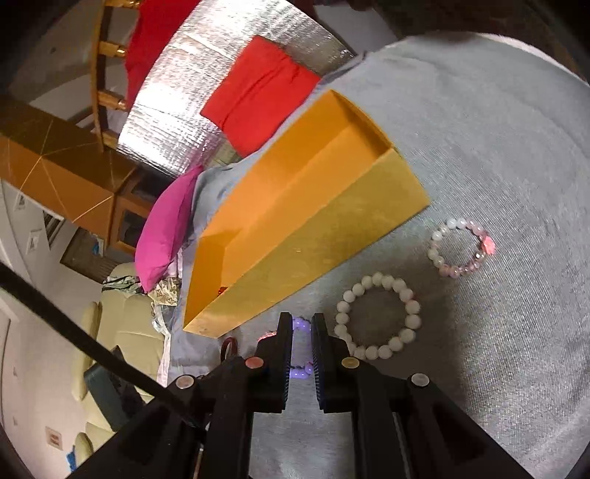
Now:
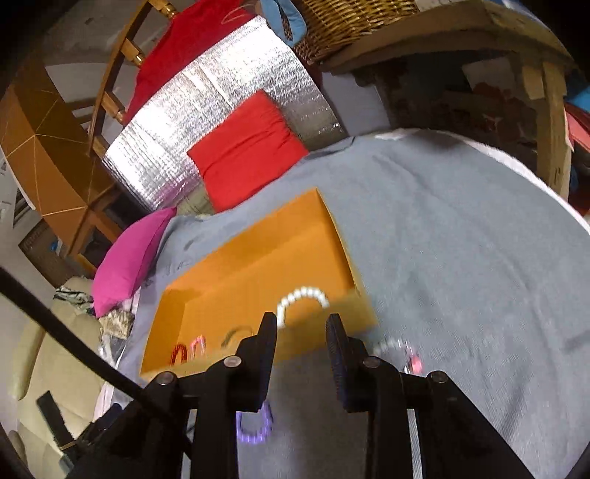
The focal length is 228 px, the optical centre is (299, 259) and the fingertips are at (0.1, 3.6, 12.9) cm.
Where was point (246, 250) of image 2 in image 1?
[277, 175]
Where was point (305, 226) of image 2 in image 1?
[333, 134]
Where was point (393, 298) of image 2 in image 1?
[442, 175]
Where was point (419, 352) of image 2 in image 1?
[488, 232]
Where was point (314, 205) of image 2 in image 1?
[334, 106]
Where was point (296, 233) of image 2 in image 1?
[324, 141]
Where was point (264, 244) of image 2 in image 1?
[295, 164]
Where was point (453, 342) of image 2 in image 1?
[525, 217]
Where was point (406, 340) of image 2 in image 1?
[469, 219]
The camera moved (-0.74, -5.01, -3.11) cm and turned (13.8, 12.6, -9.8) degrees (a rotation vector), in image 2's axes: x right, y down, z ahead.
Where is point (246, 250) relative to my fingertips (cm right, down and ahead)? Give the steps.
Same point in image 1: (277, 175)
Lens distortion: too large to triangulate
Depth: about 37.3 cm
Right of the camera = (x - centre x) * depth / focal length = (246 - 299) * 37.3 / 228 = -8.7 cm
Down from the camera = (y - centre y) * depth / focal length = (250 - 259) * 37.3 / 228 = -1.5 cm
From the fingertips = (right, down, depth) - fingertips = (-8.7, -1.5, 37.3) - (0.1, 3.6, 12.9) = (-8.8, -5.1, 24.4) cm
Is that point where the fingertips would close? no
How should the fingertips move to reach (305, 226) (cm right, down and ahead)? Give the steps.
Same point in image 1: (333, 134)
Lens distortion: too large to triangulate
Depth: about 35.6 cm
Right of the camera: about 1.1 cm
Down from the camera: about -5.2 cm
From the fingertips = (right, down, depth) - fingertips = (1.1, -5.2, 35.6) - (0.1, 3.6, 12.9) = (1.0, -8.8, 22.7) cm
Is that point where the fingertips would close? no
